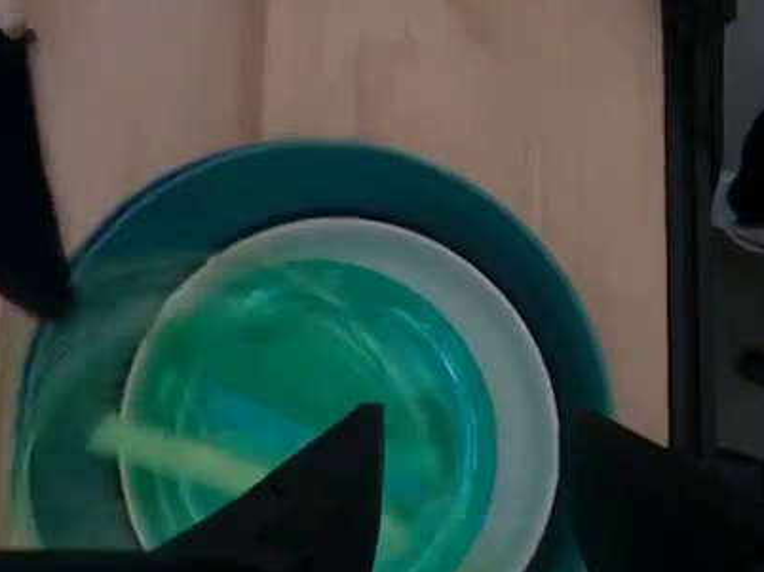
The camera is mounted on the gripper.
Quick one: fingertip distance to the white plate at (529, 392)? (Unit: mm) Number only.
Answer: 149
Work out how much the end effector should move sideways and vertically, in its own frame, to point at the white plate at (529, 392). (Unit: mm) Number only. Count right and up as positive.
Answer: 33, -55
